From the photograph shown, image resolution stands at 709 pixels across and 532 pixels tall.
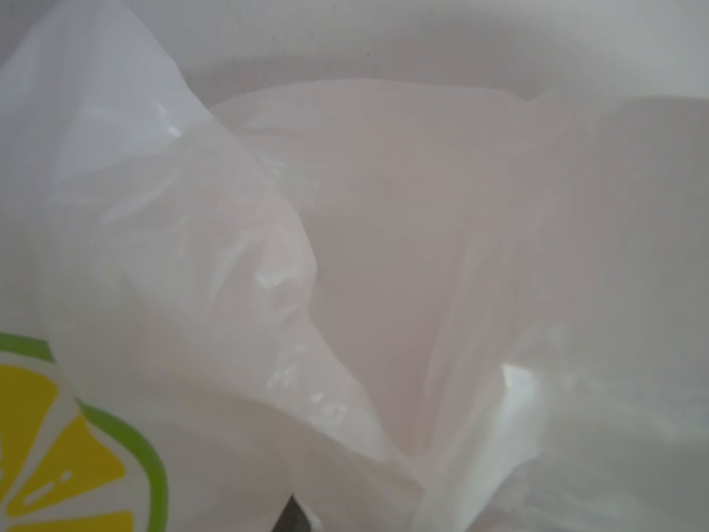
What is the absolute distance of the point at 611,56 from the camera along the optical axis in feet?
0.904

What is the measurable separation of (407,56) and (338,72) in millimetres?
41

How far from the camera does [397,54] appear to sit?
0.182 metres

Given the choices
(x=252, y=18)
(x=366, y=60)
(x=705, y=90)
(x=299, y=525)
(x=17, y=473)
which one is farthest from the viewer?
(x=705, y=90)

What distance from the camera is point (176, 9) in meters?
0.137

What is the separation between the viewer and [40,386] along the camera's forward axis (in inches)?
3.97

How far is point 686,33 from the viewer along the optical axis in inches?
13.71

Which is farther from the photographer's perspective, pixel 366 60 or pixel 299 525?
pixel 366 60

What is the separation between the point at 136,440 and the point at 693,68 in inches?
18.73

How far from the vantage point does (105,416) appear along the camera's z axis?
0.345 ft

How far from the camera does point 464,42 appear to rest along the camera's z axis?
8.09 inches

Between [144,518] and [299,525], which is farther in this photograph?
[144,518]

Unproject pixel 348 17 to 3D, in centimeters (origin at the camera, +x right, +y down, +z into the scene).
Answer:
(-0.2, -10.1, 17.3)

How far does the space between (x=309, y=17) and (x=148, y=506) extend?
17.8 centimetres

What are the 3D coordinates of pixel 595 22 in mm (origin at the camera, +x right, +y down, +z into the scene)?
(164, -155, 273)

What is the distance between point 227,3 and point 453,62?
110 mm

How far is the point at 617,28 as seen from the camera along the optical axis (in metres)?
0.286

